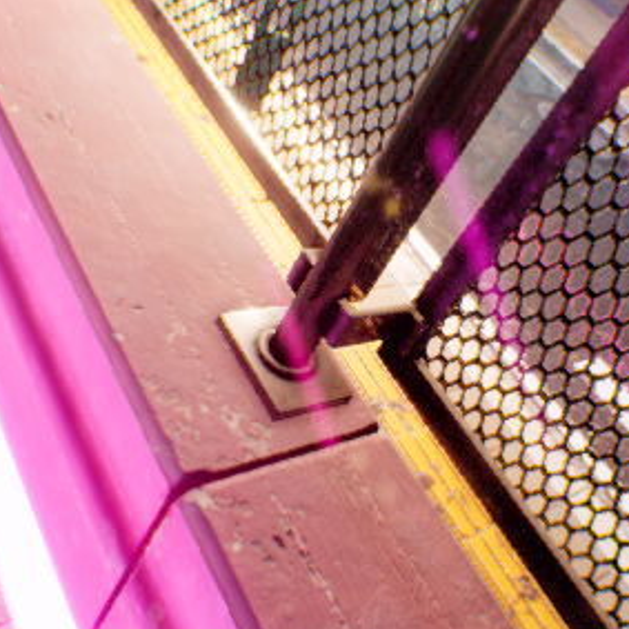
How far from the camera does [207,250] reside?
1.67 metres

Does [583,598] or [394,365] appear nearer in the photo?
[583,598]

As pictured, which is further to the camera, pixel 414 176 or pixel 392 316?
pixel 392 316

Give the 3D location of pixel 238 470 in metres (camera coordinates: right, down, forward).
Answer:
(-0.13, 0.28, 1.31)

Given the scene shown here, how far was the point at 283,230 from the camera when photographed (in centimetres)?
370

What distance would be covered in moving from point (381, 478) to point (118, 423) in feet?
1.67

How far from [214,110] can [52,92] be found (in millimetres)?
394

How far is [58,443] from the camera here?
1.60 metres

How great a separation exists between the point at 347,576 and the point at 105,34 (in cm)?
173

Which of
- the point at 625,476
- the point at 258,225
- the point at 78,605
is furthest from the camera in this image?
the point at 625,476

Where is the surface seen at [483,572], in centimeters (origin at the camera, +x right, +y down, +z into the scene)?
(66, 99, 267)

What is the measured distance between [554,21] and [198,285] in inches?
450

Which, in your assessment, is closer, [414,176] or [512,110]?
[414,176]

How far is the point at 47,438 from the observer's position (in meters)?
1.65

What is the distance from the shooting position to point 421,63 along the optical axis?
23.9 ft

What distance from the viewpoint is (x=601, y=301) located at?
17.3 ft

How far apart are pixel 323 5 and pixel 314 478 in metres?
6.74

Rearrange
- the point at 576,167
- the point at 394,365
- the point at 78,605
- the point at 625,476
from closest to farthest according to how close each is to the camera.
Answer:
the point at 394,365
the point at 78,605
the point at 625,476
the point at 576,167

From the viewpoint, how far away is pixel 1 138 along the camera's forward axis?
167 cm

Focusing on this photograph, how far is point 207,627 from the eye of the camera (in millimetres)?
1172

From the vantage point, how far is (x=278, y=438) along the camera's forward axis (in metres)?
1.36

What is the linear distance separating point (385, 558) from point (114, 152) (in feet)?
3.77

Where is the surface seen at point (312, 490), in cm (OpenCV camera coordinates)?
(0, 32, 131)
